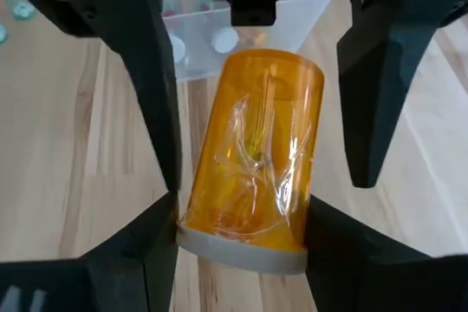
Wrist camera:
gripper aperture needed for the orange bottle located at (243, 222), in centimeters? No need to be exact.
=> 4 centimeters.
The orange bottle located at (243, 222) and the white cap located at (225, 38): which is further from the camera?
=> The white cap.
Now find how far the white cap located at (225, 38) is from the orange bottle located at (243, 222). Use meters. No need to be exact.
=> 0.20 meters.
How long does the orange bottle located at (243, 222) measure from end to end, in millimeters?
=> 70 millimeters.
